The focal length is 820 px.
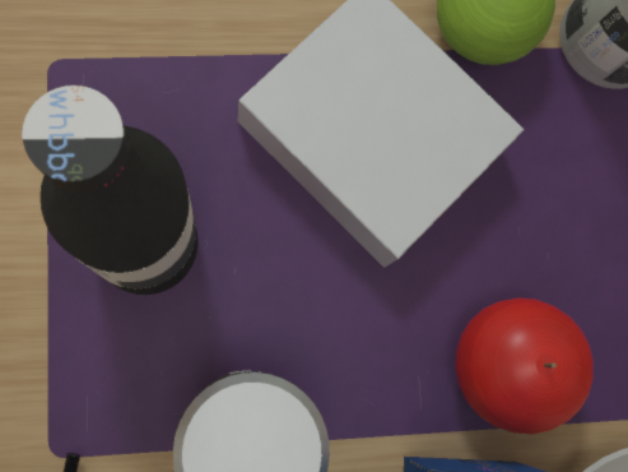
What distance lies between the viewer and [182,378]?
1.528 ft

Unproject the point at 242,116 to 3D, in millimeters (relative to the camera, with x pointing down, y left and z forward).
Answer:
(-69, 41, 473)

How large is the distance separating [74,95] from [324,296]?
0.842 feet

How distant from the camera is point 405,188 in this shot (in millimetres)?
453

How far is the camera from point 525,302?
17.43 inches

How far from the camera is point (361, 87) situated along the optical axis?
459 millimetres

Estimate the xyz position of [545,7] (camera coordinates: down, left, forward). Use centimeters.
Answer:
(-12.9, -13.1, 46.3)

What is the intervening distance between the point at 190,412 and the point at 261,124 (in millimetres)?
174

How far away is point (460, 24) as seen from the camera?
467mm

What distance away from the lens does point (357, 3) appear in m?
0.467

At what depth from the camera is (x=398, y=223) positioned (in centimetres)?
44.9

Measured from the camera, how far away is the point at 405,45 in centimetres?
46.6

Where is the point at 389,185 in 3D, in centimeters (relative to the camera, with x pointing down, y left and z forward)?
(-2.8, -4.1, 45.2)

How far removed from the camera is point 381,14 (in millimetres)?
467
